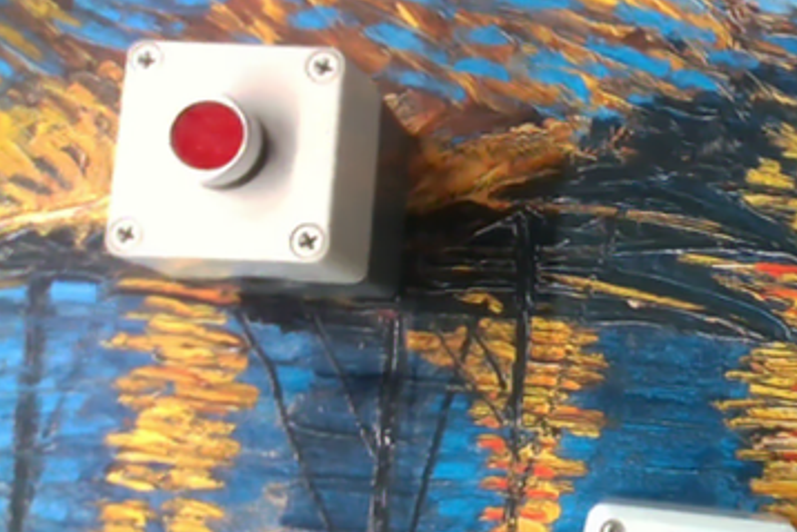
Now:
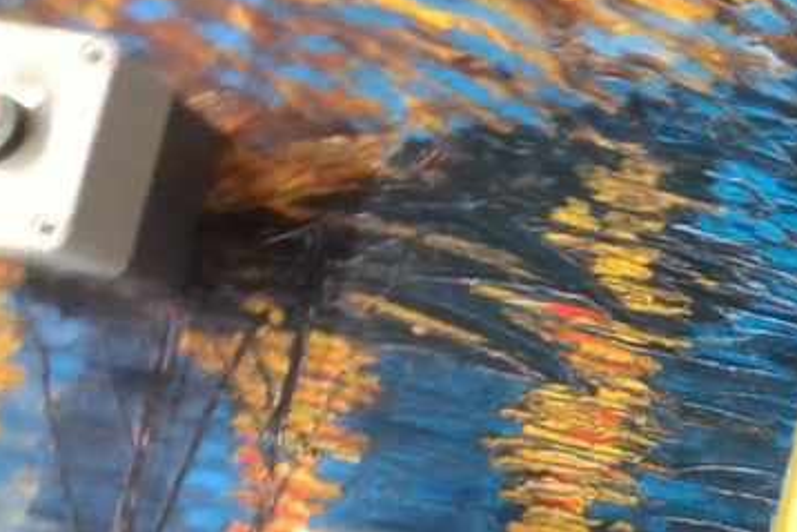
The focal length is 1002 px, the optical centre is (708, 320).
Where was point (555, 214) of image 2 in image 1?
[749, 176]
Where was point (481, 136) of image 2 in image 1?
[664, 108]
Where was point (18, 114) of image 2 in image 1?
[262, 134]
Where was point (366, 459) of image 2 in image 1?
[605, 433]
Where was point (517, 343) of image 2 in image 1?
[731, 307]
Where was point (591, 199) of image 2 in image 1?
[781, 157]
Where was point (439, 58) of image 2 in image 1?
[610, 36]
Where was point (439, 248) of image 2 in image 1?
[641, 221]
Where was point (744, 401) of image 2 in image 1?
out of view
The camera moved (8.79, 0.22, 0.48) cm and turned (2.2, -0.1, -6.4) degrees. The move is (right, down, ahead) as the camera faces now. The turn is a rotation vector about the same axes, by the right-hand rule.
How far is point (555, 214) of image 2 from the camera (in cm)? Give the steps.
In image 1: (749, 176)
Lens distortion: small
Corrected for the turn = (749, 176) rotated by (-2.2, 0.1, 6.4) degrees = (764, 221)
Parallax in x = 764 - 555 = 209 px
Pixels from centre = 764 - 708 = 56 px
Depth = (focal length * move right - pixels from centre * move ahead) / parallax = (1002 * 8.79 - 56 * 0.48) / 209 = (8807.58 - 26.88) / 209 = 8780.7 / 209 = 42.0 cm
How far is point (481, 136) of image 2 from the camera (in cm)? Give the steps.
In image 1: (664, 108)
Lens distortion: small
Corrected for the turn = (664, 108) rotated by (-2.2, 0.1, 6.4) degrees = (688, 144)
Parallax in x = 688 - 481 = 207 px
Pixels from centre = 688 - 708 = -20 px
Depth = (focal length * move right - pixels from centre * move ahead) / parallax = (1002 * 8.79 - (-20) * 0.48) / 207 = (8807.58 - (-9.6)) / 207 = 8817.18 / 207 = 42.6 cm
